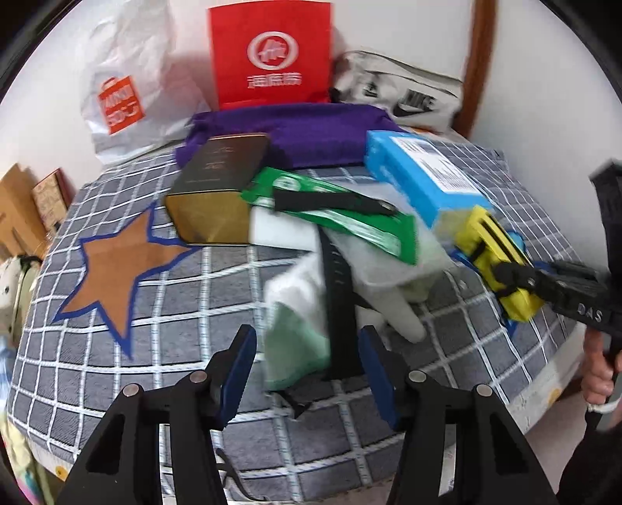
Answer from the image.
- Taking the point at <366, 341> as the reference, how far behind it is the point at <182, 253> in depth in centimeters? Answer in JSON.
- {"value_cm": 11}
- Taking the green wipes packet at pixel <331, 218> as the reference, how far behind it is the point at <154, 241> in depth in centimeters? Answer in JSON.
- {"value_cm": 7}
- Taking the point at <291, 380> as the reference, how far behind it is the point at <377, 329> in depth in centimeters? Answer in JSON.
- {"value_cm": 3}
- Let me know the depth of the point at <458, 183>. Answer in centimeters. Answer in JSON.
- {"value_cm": 20}
- Find the depth of the point at <212, 260>. Answer in centimeters. Answer in JSON.
- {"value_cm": 20}
